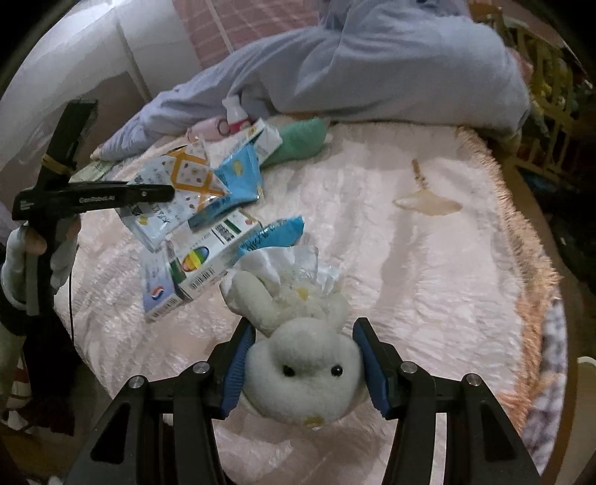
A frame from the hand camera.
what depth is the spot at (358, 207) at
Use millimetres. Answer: 231 mm
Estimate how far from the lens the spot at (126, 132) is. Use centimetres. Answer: 74.0 cm
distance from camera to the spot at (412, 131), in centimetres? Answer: 25.4 cm
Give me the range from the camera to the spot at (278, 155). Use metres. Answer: 0.319 m
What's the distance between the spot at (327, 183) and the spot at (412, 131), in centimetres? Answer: 15.1 cm
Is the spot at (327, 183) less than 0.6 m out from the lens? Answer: yes
